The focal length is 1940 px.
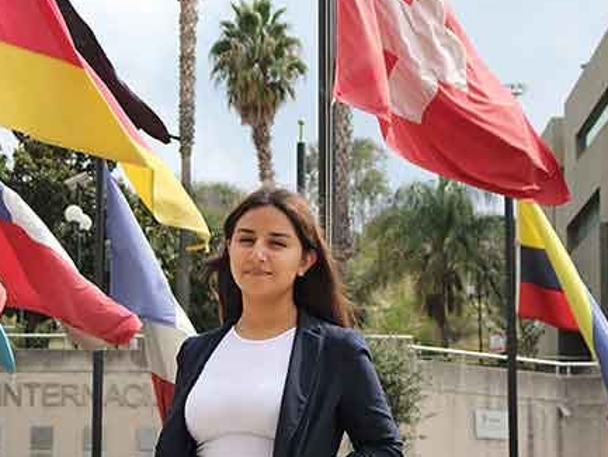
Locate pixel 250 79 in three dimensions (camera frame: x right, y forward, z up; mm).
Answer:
(-1376, 49951, 3838)

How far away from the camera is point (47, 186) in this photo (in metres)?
54.0

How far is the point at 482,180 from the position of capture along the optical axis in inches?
479

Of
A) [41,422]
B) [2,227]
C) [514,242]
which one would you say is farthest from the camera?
[41,422]

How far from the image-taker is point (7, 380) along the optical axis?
4151 centimetres

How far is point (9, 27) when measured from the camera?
11566 mm

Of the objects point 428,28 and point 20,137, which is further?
point 20,137

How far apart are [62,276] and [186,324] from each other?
10.7 feet

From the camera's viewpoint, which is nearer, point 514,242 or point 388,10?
point 388,10

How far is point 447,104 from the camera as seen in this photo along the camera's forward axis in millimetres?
12142

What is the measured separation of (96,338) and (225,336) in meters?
9.20

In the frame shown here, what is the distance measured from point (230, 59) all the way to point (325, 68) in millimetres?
38675

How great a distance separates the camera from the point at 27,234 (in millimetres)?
14741

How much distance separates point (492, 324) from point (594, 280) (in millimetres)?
8885

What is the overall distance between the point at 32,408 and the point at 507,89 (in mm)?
29673

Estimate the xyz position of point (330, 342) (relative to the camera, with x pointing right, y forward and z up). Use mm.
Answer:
(73, 5286, -310)

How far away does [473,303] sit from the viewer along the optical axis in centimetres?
6627

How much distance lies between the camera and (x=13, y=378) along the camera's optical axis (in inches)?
1623

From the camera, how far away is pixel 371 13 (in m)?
12.2

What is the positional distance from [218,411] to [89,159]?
1925 inches

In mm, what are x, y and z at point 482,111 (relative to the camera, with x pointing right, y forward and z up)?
(1120, 12175, 732)

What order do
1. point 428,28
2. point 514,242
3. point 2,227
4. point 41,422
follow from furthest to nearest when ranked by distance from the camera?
1. point 41,422
2. point 514,242
3. point 2,227
4. point 428,28

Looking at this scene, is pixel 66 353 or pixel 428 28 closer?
pixel 428 28
